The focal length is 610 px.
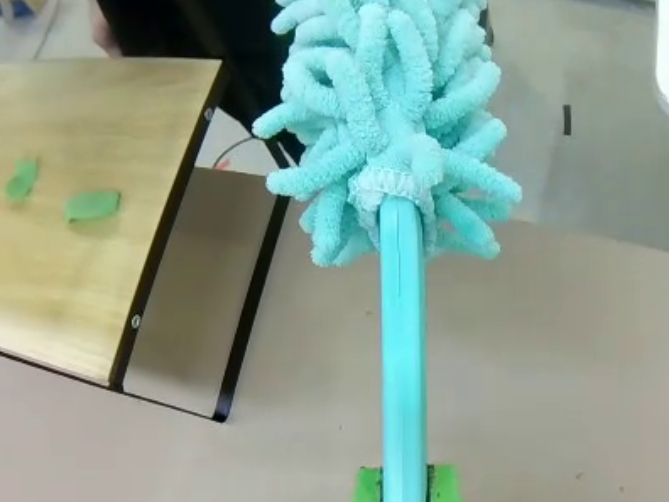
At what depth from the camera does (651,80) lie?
1.422 meters

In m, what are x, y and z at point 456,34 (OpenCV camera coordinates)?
(0.031, -0.056, 0.149)

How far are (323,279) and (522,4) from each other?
1429 millimetres

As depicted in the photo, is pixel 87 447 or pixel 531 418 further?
pixel 87 447

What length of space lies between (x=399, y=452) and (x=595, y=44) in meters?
1.648

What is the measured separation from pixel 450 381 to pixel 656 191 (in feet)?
3.800

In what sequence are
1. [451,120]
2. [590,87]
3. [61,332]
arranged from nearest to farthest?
[451,120] → [61,332] → [590,87]

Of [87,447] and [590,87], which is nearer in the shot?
[87,447]

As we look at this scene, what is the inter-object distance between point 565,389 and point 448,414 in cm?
8.6

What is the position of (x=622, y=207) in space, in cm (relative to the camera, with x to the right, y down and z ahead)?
(67.4, -11.7, 132.5)

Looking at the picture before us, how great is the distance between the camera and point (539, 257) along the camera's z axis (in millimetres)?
440

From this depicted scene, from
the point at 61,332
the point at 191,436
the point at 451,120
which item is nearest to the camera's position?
the point at 451,120

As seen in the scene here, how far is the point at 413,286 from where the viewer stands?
13.4 centimetres

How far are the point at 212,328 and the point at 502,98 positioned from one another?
47.94 inches

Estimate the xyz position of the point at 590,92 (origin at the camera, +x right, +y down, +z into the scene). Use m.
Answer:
(0.647, -0.422, 1.440)

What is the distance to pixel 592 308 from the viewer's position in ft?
1.378

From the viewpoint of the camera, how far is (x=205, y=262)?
49.2 cm

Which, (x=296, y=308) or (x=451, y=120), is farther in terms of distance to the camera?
(x=296, y=308)

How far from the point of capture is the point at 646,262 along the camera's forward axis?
422 millimetres

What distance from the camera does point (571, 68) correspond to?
1.474 m

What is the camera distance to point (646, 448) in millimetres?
378

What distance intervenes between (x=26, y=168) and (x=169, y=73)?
0.113m

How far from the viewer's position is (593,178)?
1.360m
